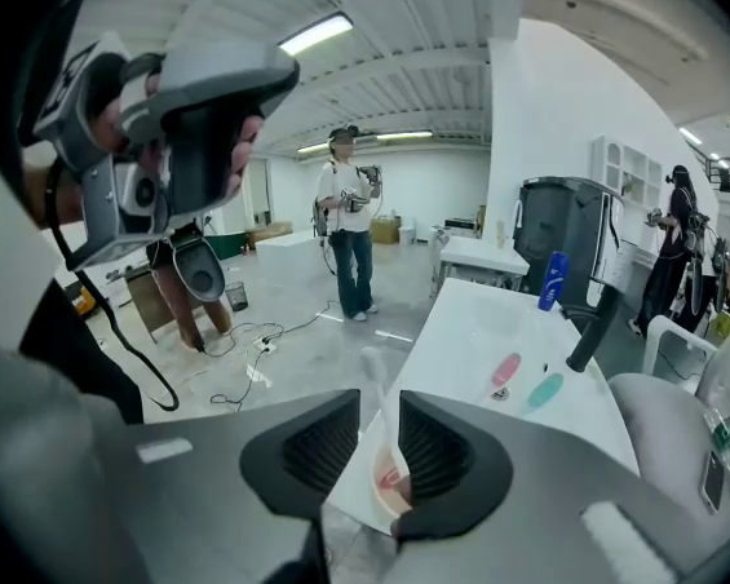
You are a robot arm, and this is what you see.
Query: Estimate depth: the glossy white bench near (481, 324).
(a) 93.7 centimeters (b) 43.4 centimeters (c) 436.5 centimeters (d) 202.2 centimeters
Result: b
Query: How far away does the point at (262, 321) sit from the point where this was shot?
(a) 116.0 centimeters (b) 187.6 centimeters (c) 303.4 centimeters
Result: b
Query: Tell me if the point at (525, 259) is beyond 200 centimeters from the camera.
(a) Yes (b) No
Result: b
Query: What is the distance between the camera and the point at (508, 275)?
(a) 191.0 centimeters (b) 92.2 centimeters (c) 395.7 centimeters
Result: b
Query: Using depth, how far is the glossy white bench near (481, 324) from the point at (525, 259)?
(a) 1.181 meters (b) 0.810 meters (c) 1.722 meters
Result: a
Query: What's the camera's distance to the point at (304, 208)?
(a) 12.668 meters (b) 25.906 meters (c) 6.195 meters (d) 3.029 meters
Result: c
